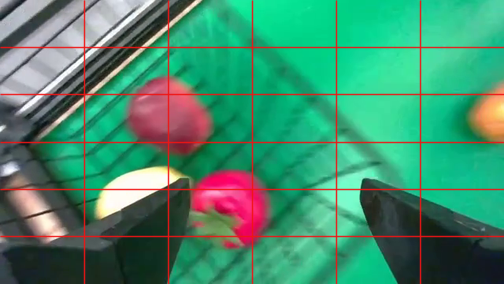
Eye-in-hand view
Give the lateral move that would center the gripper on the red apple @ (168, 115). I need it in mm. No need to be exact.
left 86 millimeters
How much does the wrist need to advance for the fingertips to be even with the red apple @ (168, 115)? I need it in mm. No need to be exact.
approximately 123 millimeters
